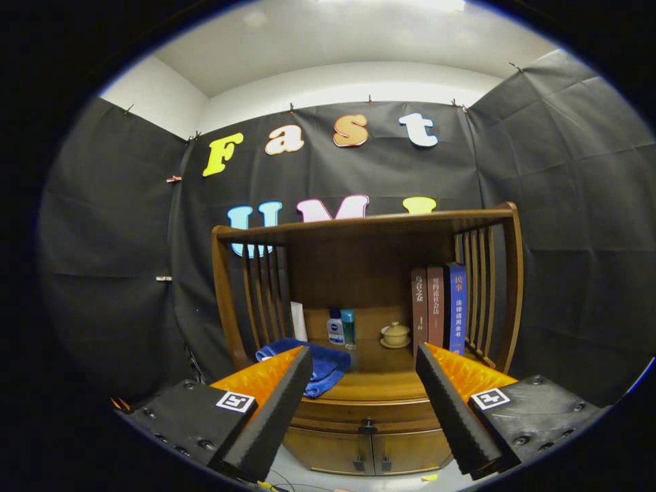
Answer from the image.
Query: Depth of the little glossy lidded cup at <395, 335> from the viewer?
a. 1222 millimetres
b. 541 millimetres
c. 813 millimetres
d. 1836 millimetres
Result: b.
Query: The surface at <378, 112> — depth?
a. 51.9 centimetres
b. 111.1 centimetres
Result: b.
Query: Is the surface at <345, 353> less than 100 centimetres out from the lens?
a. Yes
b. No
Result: a.
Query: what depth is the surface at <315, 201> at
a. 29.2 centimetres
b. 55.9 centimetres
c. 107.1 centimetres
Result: c.
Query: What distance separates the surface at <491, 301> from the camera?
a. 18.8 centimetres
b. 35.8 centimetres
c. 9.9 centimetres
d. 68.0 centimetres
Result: b.
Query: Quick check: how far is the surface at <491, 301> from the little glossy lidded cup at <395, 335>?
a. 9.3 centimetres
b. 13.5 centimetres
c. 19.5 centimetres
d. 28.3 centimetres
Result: d.
